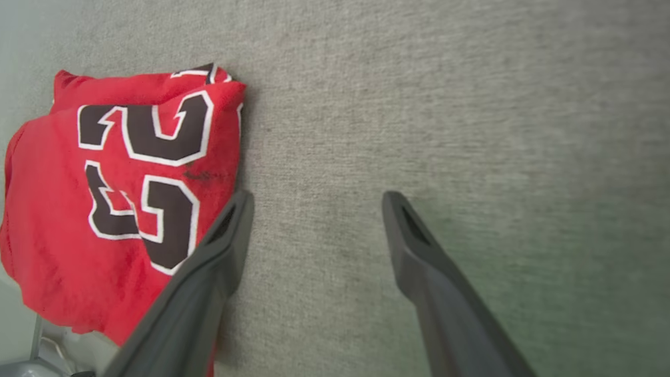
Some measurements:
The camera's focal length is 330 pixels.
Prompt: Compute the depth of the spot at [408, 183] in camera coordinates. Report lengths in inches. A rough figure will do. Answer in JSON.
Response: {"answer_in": 5}

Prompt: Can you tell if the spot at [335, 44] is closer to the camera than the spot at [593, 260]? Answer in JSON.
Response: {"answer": false}

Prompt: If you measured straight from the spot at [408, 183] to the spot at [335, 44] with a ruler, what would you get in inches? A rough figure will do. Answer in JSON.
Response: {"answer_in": 3}

